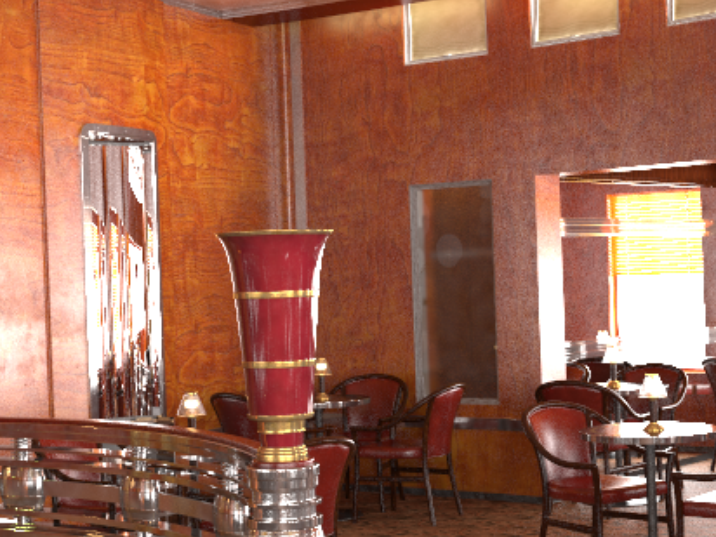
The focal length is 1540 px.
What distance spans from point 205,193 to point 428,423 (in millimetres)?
2105

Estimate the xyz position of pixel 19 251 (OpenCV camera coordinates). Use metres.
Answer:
(-1.76, -0.09, 8.10)

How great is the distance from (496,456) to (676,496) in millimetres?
3283

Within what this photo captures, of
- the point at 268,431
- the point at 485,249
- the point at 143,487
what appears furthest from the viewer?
the point at 485,249

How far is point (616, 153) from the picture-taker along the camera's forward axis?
9136 millimetres

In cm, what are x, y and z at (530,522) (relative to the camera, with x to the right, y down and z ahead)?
(101, 147, 891)

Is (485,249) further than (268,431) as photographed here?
Yes

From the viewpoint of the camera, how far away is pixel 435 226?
398 inches

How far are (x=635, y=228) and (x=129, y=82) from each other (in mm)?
3807

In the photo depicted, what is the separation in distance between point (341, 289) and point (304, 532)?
554cm

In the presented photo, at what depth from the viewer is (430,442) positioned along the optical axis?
8.99m

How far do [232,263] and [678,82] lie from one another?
14.8ft

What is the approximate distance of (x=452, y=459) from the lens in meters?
10.00

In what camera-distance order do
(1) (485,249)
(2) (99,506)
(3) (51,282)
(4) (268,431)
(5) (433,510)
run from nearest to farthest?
1. (4) (268,431)
2. (2) (99,506)
3. (3) (51,282)
4. (5) (433,510)
5. (1) (485,249)

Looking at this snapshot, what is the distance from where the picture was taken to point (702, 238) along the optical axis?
451 inches

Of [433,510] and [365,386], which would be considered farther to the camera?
[365,386]

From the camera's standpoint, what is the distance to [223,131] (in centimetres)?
999

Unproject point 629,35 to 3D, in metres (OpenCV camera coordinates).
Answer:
(1.60, -1.37, 9.05)

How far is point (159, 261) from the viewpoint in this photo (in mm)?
9089

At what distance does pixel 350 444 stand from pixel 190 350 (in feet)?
10.9

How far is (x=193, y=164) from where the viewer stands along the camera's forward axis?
9658 millimetres

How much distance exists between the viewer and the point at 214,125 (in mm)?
9893
